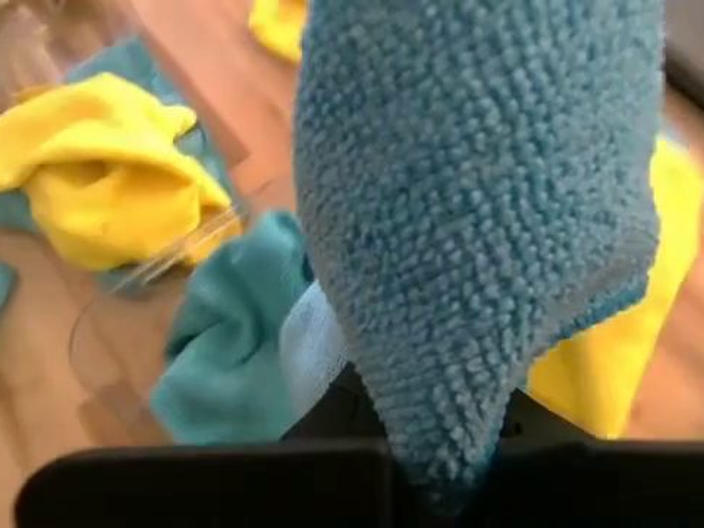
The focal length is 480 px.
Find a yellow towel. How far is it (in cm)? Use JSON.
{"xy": [78, 147], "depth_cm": 32.9}
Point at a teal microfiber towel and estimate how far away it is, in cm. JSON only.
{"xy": [480, 101], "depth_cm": 6.1}
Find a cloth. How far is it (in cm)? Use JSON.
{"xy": [219, 393], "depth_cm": 26.6}
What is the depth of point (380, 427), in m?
0.06
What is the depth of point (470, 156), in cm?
6.3
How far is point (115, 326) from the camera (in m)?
0.36
